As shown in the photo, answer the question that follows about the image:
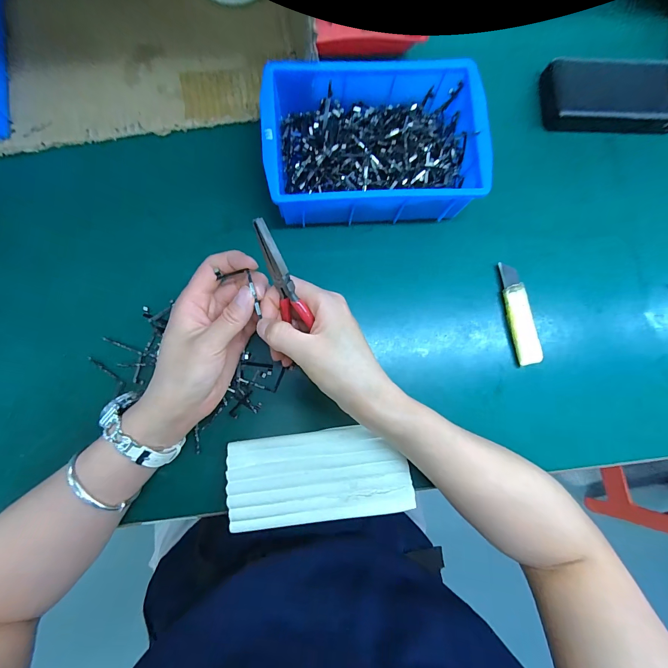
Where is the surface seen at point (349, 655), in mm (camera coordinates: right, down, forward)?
(10, 201, 214)

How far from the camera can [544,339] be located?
35.5 cm

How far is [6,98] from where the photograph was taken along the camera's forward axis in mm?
343

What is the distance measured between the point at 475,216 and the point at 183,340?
0.32m

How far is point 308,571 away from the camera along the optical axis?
0.914 ft

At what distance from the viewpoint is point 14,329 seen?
38.8 centimetres

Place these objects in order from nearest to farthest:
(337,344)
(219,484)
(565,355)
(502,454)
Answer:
(337,344), (502,454), (219,484), (565,355)

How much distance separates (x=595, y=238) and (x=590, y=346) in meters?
0.12

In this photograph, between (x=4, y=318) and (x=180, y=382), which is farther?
(x=4, y=318)

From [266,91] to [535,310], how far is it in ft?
1.10

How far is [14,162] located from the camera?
1.147ft

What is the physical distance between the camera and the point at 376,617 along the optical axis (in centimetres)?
24.2

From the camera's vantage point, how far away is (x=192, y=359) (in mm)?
253

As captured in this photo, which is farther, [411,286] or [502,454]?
[411,286]

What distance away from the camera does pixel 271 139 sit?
11.73 inches

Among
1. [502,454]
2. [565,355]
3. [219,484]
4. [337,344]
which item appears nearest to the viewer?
[337,344]

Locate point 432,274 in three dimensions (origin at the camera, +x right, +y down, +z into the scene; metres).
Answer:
(0.104, -0.062, 0.359)

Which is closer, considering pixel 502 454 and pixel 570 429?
pixel 502 454

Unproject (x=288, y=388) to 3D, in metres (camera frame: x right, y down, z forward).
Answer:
(-0.045, 0.054, 0.337)

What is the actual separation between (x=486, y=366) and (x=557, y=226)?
0.17 m

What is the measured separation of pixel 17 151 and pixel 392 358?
0.44 meters

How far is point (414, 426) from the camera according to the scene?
25.7cm

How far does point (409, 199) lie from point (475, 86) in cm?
11.9
